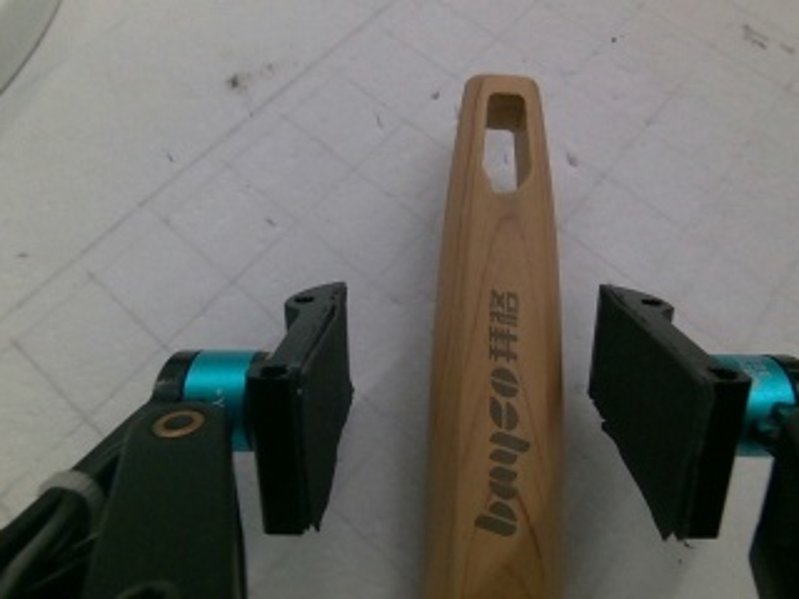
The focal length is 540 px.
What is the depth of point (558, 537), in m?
0.086
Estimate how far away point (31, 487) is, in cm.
10.3
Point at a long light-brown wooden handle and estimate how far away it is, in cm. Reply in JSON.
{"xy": [495, 363], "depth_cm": 9.2}
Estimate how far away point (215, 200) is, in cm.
12.8
